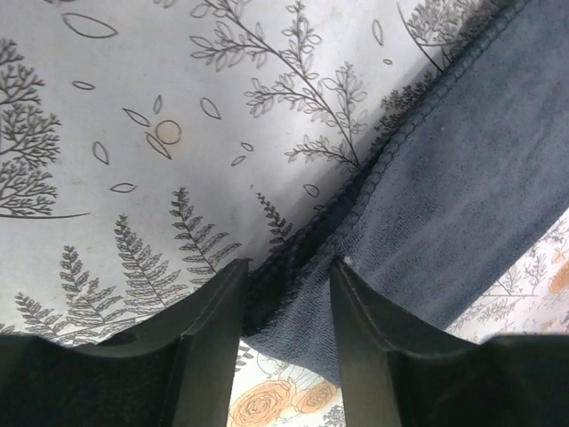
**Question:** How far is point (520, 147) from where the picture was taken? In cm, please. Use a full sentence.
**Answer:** Along the camera's viewing axis, point (520, 147) is 18.5 centimeters out.

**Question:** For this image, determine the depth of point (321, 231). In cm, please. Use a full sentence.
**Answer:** Relative to the camera, point (321, 231) sits at a depth of 15.4 centimeters.

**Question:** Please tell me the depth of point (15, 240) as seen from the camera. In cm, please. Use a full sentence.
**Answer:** The distance from the camera to point (15, 240) is 10.8 centimeters.

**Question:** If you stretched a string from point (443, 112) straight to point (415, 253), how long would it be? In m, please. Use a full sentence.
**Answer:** From point (443, 112) to point (415, 253) it is 0.069 meters.

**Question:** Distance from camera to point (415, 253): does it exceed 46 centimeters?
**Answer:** no

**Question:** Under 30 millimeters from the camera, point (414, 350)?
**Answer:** no

